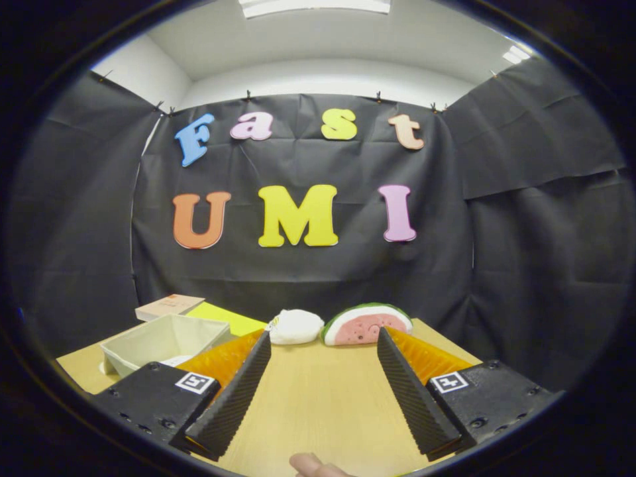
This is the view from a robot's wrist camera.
Q: depth of the watermelon shoe at (367, 324)
[1] 58.2 centimeters [2] 28.5 centimeters [3] 13.9 centimeters [4] 118.9 centimeters
A: [1]
Q: Give me the range from the camera to pixel (303, 207).
[1] 52.3 centimeters [2] 95.4 centimeters
A: [2]
Q: How far is pixel (361, 205) from me, looking through this camera?
[1] 27.1 centimeters [2] 51.1 centimeters [3] 96.4 centimeters [4] 181.7 centimeters
A: [3]
Q: If I'm looking through this camera, how far away is the white shoe at (295, 326)?
[1] 59.8 centimeters [2] 33.0 centimeters
A: [1]
Q: Pixel (342, 170) — depth?
[1] 59.7 centimeters [2] 97.8 centimeters [3] 22.2 centimeters [4] 36.4 centimeters
A: [2]
Q: What is the distance between the camera and pixel (195, 262)?
[1] 88.9 centimeters [2] 57.6 centimeters
A: [1]
Q: camera to pixel (197, 347) longer than camera to pixel (183, 157)?
[1] Yes [2] No
A: [2]
